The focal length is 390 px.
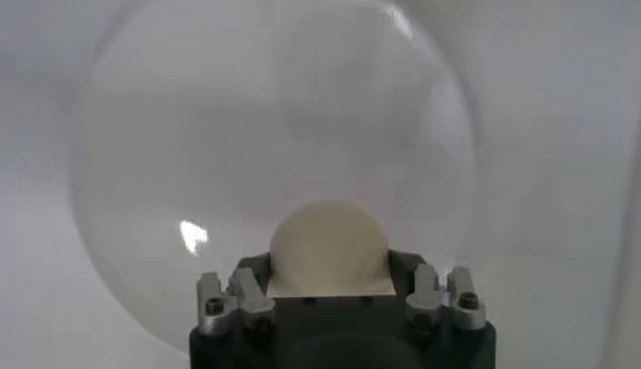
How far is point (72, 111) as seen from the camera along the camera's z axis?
0.334 m

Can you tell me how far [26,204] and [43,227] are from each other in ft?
0.080

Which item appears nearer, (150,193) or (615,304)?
(150,193)

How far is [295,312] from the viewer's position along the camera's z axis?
157 mm

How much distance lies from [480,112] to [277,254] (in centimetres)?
25.0

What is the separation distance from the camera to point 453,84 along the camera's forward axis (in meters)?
0.366

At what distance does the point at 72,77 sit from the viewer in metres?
0.334

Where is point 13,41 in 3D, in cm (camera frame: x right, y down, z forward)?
(-26.0, -12.1, 32.8)

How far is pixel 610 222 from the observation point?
0.386 metres

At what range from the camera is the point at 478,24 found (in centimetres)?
36.8

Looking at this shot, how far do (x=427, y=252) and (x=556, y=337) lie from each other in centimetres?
16.3

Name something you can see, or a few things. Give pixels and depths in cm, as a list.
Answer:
- plate [177,131]: 33.8 cm
- bun [329,246]: 23.3 cm

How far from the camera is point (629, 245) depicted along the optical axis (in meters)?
0.375

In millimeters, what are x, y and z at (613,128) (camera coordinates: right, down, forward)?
(291, -56, 384)

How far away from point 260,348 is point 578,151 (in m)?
0.380

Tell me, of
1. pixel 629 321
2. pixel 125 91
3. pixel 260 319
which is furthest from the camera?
pixel 629 321

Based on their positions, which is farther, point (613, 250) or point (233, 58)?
point (613, 250)

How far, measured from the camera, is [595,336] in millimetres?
387
